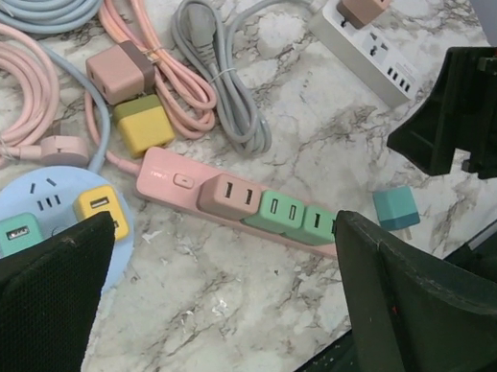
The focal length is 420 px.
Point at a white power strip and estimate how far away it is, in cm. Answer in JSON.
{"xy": [361, 47], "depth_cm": 49.0}
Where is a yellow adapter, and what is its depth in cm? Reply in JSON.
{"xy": [140, 117], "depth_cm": 36.1}
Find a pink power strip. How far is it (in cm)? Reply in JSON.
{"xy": [174, 174], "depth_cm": 36.1}
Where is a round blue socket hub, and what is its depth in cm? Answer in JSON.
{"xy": [41, 194], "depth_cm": 31.2}
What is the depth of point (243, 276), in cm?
39.7
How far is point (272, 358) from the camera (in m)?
0.392
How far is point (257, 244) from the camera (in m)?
0.411
